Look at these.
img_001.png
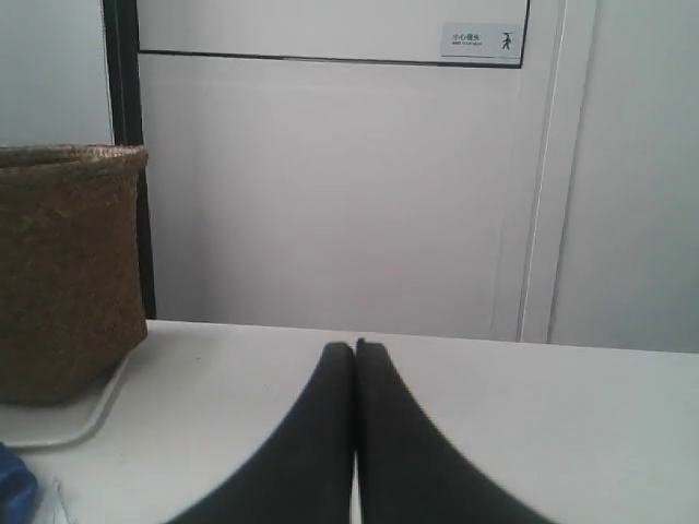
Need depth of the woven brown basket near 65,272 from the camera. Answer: Approx. 0.514 m
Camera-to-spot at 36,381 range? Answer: Approx. 0.520 m
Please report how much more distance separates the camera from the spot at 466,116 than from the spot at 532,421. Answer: Approx. 0.515 m
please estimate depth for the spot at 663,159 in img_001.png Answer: Approx. 1.030 m
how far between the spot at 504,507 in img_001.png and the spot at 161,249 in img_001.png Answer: Approx. 1.195 m
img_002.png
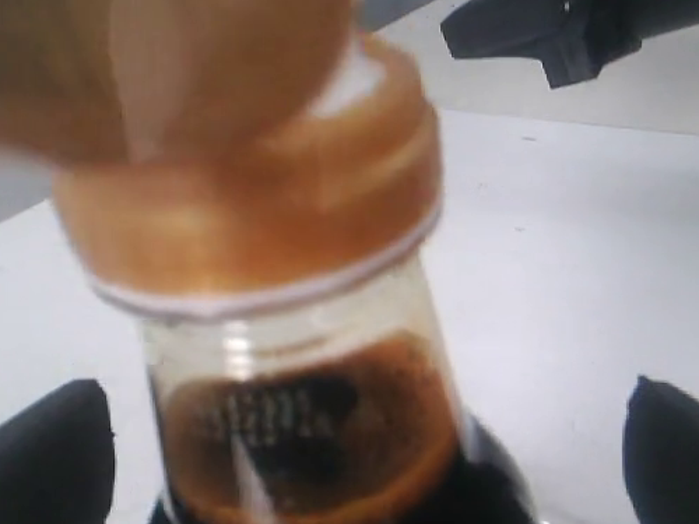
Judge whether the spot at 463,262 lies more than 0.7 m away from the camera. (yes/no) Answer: No
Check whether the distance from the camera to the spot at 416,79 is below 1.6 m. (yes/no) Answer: Yes
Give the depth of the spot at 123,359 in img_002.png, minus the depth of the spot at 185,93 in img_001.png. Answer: -0.681 m
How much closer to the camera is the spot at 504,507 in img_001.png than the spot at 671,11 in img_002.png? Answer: 0.230 m
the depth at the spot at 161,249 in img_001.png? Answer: Approx. 1.179 m
